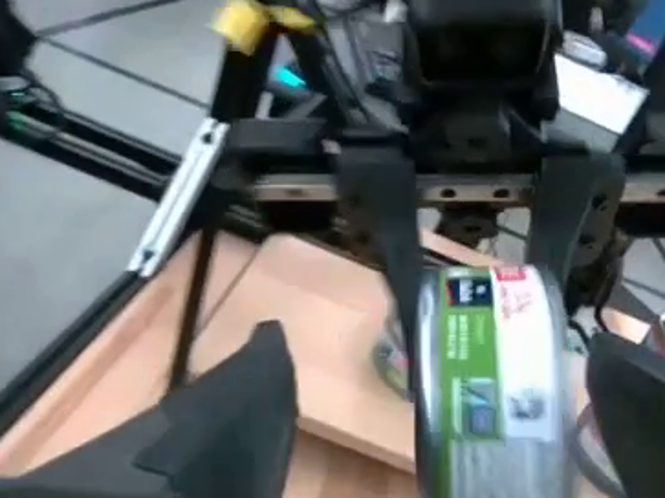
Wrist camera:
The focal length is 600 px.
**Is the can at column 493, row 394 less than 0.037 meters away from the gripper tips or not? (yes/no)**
Yes

